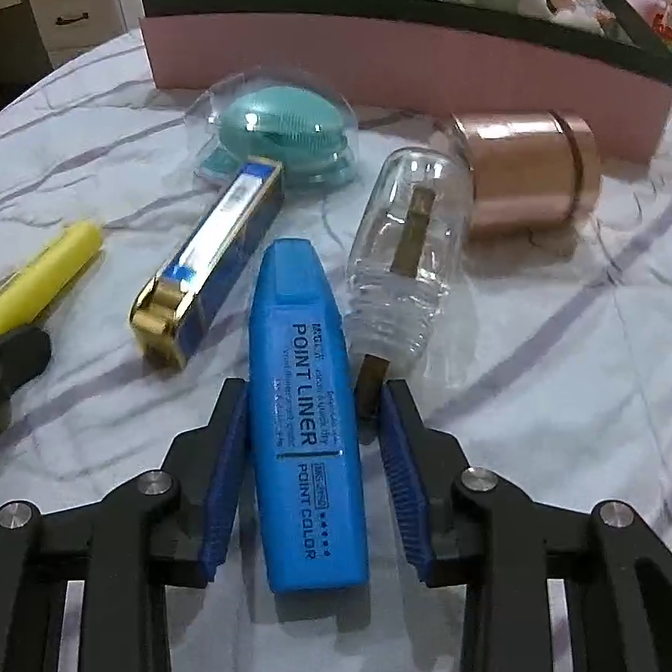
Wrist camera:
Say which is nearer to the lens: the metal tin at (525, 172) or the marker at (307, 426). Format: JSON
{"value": "marker"}
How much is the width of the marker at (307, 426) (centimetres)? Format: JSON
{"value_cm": 2.4}
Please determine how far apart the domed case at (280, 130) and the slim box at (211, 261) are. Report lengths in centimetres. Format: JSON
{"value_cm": 6.0}
